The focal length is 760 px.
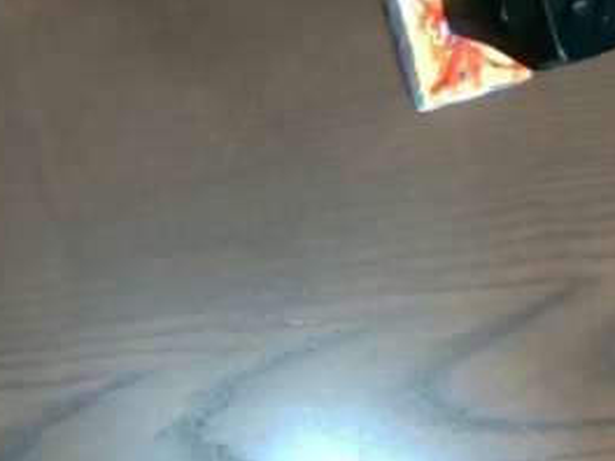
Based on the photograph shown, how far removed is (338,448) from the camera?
36.6cm

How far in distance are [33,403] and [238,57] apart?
18.5 cm

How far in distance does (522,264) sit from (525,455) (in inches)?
3.81

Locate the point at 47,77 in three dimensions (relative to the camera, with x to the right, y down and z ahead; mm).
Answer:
(-116, -69, 346)

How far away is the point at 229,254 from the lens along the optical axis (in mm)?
357

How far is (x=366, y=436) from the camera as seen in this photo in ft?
1.205

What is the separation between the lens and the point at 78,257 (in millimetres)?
350

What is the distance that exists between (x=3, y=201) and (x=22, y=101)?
1.80 inches

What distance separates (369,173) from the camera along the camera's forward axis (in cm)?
36.3

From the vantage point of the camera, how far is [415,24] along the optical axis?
0.339 metres

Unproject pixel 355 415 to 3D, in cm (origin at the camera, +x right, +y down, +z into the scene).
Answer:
(2.4, 9.0, 36.6)

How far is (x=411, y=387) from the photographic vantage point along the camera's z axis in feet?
1.210

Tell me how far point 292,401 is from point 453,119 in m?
0.157

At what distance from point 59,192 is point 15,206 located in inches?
0.80

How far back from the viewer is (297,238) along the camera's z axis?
0.360 m

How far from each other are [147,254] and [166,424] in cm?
8.0

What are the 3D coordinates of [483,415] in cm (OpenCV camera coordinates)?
(8.8, 9.3, 37.3)

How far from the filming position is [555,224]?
374mm
